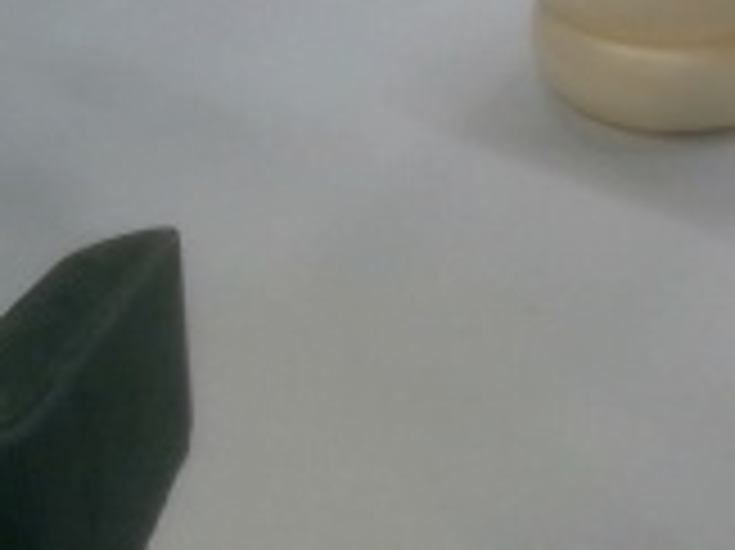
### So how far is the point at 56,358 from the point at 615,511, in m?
0.164

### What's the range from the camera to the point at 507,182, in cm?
30.6

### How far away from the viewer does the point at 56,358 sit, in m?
0.074

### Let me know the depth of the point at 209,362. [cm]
27.5

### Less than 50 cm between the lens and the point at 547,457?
Yep.

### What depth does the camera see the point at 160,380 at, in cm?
8.7

